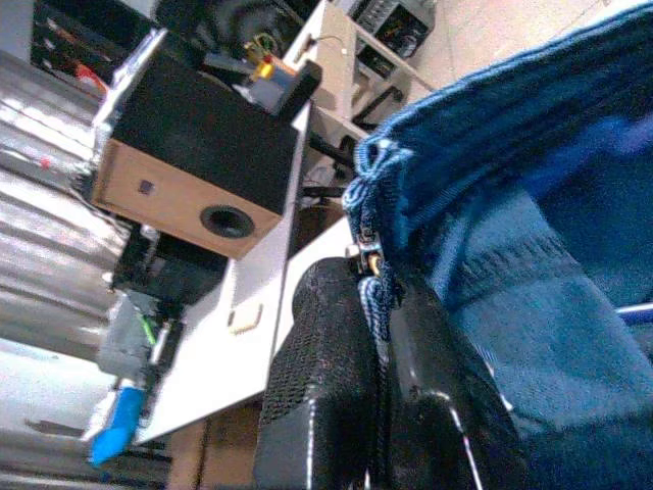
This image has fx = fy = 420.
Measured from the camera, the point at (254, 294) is 0.811 m away.
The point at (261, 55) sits 1.059 m from the camera.
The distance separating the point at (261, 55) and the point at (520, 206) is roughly 1.080 m.
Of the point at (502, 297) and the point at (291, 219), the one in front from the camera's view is the point at (502, 297).
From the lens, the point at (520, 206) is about 0.117 m away.
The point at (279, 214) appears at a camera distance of 0.824 m.
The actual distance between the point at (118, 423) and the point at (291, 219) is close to 0.784 m.
